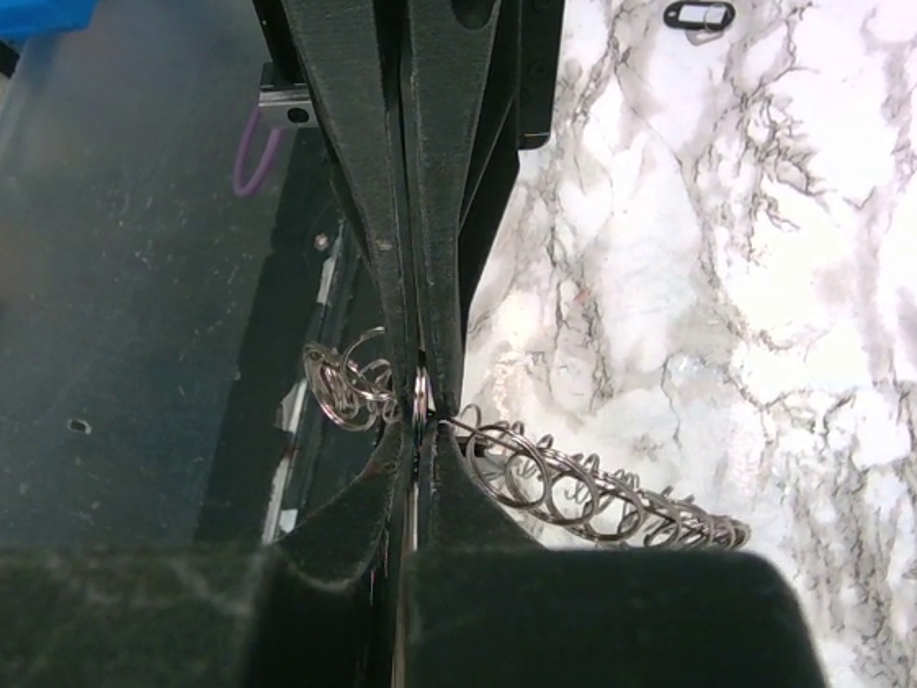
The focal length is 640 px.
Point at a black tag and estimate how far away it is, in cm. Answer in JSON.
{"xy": [698, 13], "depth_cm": 45.3}
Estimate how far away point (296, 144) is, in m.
0.528
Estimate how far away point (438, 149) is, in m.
0.122
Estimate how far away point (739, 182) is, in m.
0.409
